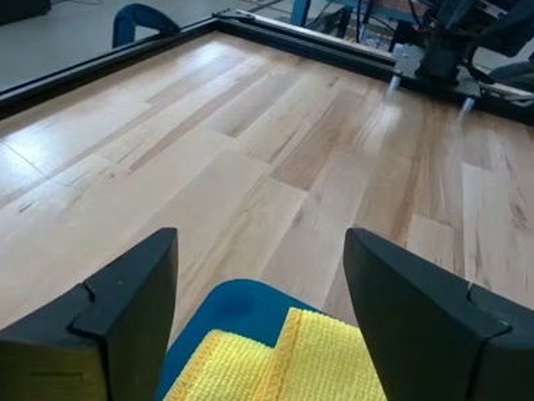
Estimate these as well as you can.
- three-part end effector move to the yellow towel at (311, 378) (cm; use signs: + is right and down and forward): 2, 7, 2
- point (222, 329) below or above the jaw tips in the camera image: below
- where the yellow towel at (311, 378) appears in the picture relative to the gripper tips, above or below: below
